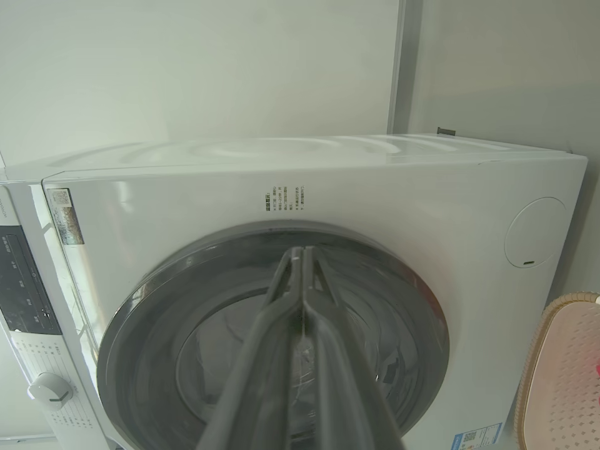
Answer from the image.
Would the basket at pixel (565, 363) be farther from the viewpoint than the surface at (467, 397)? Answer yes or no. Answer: No.
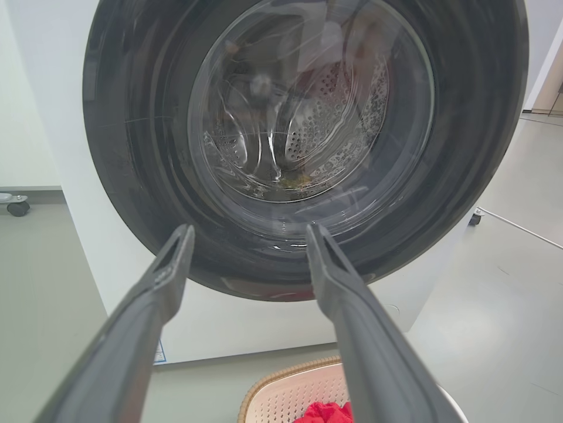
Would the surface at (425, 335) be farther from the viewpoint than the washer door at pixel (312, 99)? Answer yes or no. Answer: Yes.
